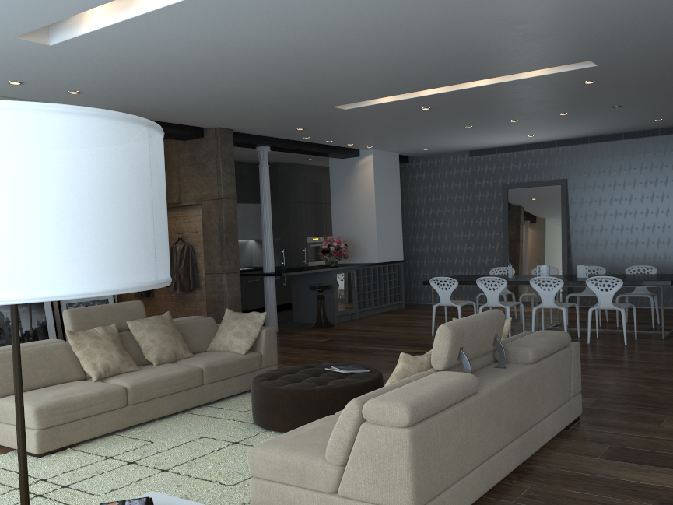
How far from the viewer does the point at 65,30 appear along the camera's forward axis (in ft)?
16.8

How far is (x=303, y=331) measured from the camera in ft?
35.1

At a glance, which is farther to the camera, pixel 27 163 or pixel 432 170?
pixel 432 170

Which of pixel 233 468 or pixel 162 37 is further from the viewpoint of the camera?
pixel 162 37

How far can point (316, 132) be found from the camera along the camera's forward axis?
10.2m

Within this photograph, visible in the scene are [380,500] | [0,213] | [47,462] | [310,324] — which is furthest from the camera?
[310,324]

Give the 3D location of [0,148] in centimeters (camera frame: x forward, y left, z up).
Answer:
(125, 61, 19)

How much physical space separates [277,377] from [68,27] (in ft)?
10.1

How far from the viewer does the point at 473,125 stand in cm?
1018

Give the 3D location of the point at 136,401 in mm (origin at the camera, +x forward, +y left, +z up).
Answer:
(5437, 1568, -1166)

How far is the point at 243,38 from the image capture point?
5.28m

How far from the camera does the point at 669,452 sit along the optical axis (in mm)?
4309

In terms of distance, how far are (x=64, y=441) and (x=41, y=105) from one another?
423 cm

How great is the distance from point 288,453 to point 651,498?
1926mm

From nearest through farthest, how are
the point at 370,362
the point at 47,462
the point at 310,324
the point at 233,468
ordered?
the point at 233,468, the point at 47,462, the point at 370,362, the point at 310,324

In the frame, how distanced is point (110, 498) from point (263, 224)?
23.1 ft

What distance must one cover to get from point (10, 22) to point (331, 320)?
300 inches

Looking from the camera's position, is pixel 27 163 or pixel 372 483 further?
pixel 372 483

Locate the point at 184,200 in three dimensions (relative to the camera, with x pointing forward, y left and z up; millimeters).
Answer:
(9772, 2141, 736)

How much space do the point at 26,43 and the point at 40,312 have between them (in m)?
2.98

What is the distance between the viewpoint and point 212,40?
17.4 feet

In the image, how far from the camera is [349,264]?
12.2 m

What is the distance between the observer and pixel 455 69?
6594mm
